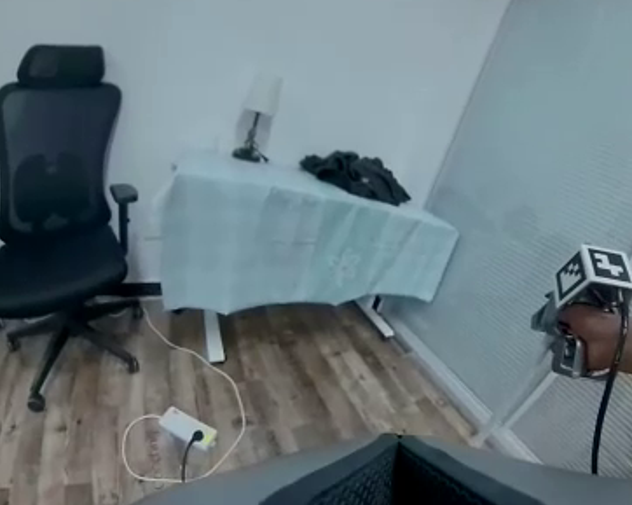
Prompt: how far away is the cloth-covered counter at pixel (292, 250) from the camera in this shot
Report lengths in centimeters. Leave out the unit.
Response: 94.0

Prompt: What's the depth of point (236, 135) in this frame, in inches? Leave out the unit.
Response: 48.7

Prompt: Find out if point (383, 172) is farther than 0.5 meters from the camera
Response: Yep.

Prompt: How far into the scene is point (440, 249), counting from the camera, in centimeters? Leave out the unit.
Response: 121.9

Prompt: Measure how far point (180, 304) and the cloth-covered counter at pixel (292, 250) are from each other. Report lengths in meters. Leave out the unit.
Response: 0.412

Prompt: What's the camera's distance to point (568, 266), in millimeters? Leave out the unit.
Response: 235

